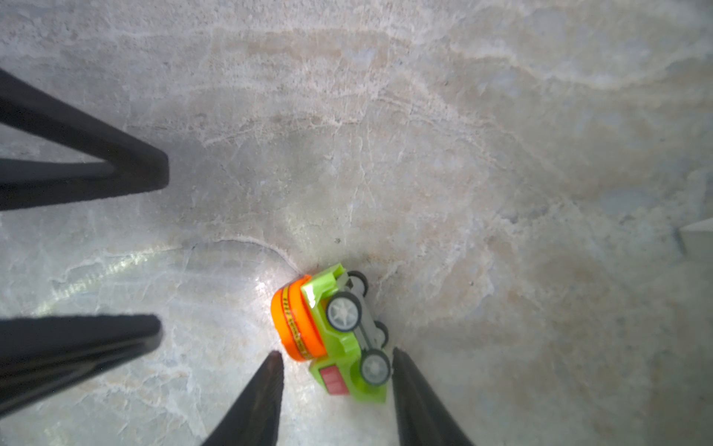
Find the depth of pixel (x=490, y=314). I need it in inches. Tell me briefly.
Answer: Roughly 4.3 inches.
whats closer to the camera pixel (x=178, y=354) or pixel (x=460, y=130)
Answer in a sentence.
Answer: Pixel (x=460, y=130) is the nearer one.
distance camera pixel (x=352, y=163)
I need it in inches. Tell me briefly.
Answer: Depth: 4.5 inches.
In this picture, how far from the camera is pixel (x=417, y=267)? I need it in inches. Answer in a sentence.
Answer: Pixel (x=417, y=267) sits about 4.4 inches away.
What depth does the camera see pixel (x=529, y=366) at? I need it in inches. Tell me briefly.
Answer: Looks like 4.2 inches.
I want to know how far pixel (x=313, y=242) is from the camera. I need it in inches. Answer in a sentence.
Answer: Its depth is about 4.7 inches.
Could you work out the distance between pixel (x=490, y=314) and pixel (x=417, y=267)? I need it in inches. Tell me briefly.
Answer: Roughly 1.4 inches in a straight line.
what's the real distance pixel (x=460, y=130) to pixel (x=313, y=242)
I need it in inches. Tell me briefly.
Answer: 3.2 inches or so.
